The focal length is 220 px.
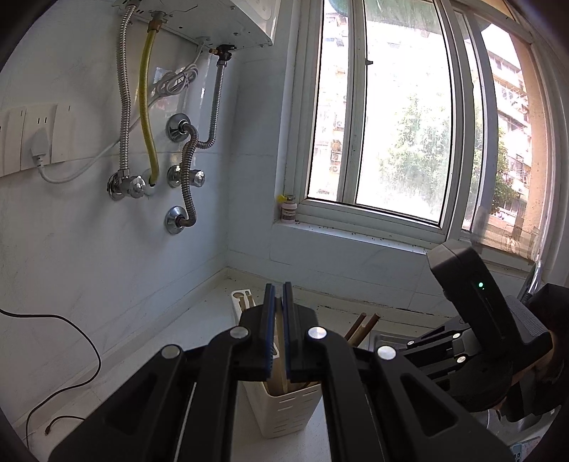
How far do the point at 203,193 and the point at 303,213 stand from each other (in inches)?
11.56

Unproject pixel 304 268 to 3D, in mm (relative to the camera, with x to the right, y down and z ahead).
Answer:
(67, 85, 619)

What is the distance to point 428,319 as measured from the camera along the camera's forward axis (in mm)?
514

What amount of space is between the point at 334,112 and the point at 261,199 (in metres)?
0.342

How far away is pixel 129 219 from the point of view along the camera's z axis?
0.333m

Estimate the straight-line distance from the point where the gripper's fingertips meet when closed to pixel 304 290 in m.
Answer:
0.519

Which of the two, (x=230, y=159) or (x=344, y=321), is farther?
(x=230, y=159)

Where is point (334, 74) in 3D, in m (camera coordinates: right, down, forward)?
(0.163, -0.504, 0.516)

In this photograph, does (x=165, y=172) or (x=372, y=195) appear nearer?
(x=165, y=172)

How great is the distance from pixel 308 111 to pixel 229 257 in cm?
51.9

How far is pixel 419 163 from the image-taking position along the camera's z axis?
0.528 metres

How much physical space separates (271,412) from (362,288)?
45.2 centimetres

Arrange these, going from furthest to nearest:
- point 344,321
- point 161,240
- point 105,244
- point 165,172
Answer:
point 344,321
point 161,240
point 165,172
point 105,244

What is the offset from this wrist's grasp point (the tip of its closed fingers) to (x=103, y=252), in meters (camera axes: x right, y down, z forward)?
(-0.310, -0.011, 0.158)

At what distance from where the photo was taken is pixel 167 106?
0.335m

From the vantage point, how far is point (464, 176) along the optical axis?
0.424 meters

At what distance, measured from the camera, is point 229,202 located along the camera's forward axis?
64.5 cm

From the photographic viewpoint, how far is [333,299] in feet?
1.981

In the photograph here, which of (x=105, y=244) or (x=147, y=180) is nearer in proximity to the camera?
(x=105, y=244)

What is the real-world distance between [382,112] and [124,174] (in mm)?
663

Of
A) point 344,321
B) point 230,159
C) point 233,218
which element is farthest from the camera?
point 233,218

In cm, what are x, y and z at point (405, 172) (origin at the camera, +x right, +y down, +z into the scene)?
(37.0, -19.7, 55.4)

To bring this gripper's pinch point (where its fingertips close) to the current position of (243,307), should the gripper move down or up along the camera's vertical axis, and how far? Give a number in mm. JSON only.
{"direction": "down", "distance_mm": 74}

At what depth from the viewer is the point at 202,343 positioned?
429mm

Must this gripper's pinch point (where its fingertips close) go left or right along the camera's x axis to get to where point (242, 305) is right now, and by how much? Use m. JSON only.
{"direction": "left", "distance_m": 0.062}

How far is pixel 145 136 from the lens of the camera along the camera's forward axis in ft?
0.919

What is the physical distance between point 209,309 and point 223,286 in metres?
0.123
